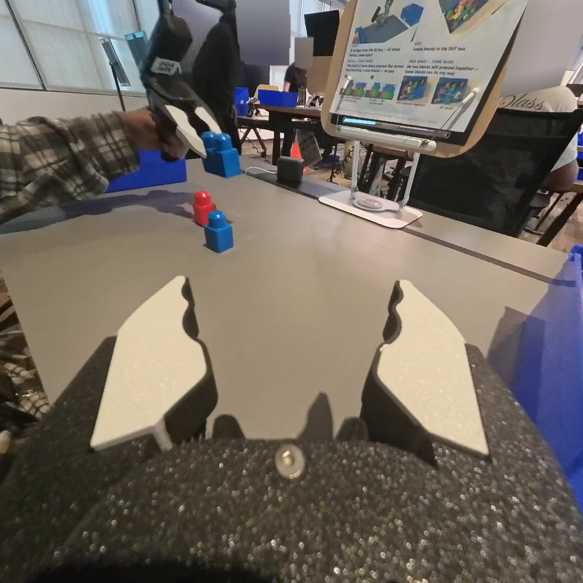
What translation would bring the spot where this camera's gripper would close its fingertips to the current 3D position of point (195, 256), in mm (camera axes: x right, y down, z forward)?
(-148, -44, 232)

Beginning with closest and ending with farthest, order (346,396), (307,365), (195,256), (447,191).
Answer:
(346,396) → (307,365) → (195,256) → (447,191)

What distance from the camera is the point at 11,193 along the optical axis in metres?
0.353

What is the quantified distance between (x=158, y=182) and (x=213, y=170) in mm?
309

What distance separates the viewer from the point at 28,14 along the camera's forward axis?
3077 millimetres

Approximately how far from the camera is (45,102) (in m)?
3.446

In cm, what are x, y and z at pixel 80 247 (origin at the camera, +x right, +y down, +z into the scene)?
(-31.8, -6.6, 36.8)

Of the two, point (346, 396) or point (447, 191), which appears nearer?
point (346, 396)

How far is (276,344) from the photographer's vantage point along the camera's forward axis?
0.836 ft

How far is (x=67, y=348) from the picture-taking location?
0.761 feet

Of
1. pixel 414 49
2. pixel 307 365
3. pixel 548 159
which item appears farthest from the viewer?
pixel 548 159

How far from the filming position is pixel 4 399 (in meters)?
0.273

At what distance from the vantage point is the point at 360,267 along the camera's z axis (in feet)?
1.281

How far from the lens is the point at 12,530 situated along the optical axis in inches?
1.69

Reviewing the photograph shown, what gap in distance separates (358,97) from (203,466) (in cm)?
65.0

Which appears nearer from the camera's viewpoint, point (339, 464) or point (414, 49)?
point (339, 464)

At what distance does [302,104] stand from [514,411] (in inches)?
135.02

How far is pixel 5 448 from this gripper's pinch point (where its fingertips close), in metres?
0.344

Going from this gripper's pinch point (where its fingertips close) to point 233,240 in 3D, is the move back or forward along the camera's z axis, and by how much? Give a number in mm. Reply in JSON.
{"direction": "forward", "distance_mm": 284}

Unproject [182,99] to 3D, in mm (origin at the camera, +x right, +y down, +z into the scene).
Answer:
(-178, -312, 398)

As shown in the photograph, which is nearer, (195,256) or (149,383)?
(149,383)

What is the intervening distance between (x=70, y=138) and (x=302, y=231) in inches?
15.26

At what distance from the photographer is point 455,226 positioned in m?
0.564

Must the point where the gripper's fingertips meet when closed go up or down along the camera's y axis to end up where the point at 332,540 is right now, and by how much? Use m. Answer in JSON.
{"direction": "down", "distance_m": 0.050}

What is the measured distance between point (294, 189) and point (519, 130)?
82.4 centimetres

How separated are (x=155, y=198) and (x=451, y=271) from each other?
61.7 centimetres

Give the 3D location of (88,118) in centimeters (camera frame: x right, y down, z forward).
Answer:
(-31.7, -27.0, 38.2)
